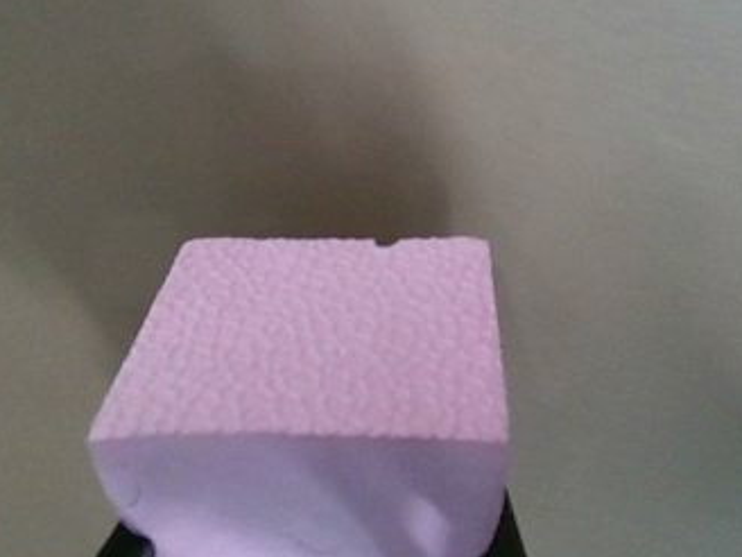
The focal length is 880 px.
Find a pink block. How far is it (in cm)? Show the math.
Pixel: (299, 429)
Edge pixels: (105, 484), (503, 484)
Size in the image = 503 − 105 = 398 px
True size ≈ 5.6 cm
Distance from the camera = focal length × true size ÷ size in the image = 880 × 5.6 ÷ 398 = 12.4 cm
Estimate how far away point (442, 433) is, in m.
0.118
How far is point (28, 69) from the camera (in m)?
0.185
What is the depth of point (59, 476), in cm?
22.9
